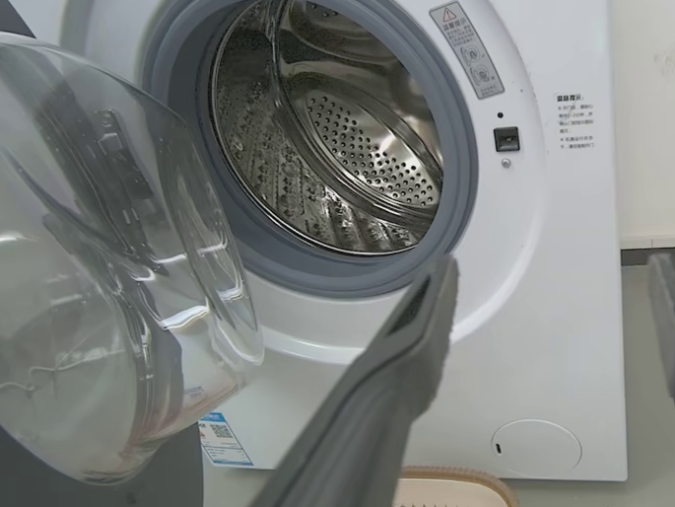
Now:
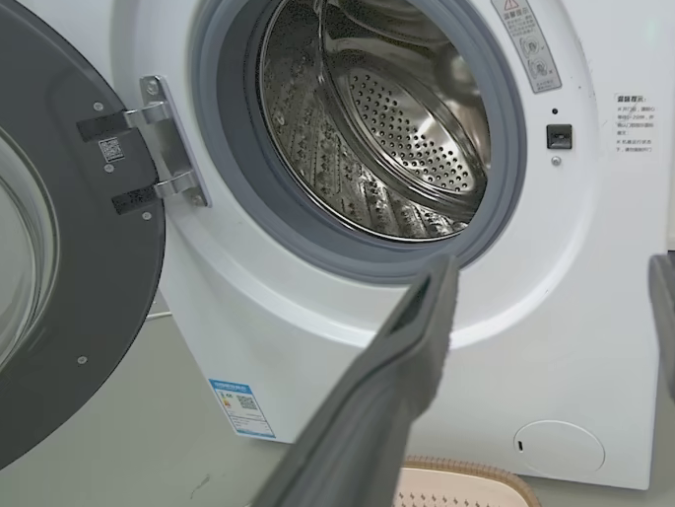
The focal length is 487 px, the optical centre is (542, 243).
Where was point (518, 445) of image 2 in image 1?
[497, 448]
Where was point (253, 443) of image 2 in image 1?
[230, 472]
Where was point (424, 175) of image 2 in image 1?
[388, 191]
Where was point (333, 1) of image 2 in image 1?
[285, 26]
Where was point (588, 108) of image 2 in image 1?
[531, 109]
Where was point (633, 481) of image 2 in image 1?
[611, 474]
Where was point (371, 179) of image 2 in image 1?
[334, 198]
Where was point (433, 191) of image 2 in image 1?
[397, 207]
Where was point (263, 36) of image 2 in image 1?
[213, 62]
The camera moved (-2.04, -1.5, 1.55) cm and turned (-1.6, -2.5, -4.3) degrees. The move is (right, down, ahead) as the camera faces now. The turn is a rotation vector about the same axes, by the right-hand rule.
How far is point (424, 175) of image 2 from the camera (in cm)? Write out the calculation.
Match in image 1: (388, 191)
Lens distortion: small
With the camera's turn undone = (388, 191) rotated by (1.6, 2.5, 4.3) degrees = (415, 167)
Shift in x = 415 - 424 = -9 px, too small to triangulate
Estimated depth ≈ 86.9 cm
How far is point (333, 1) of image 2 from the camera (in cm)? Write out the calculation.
Match in image 1: (285, 26)
Lens distortion: small
With the camera's turn undone = (285, 26) rotated by (1.6, 2.5, 4.3) degrees = (326, -4)
Shift in x = 326 - 333 = -7 px, too small to triangulate
Estimated depth ≈ 77.1 cm
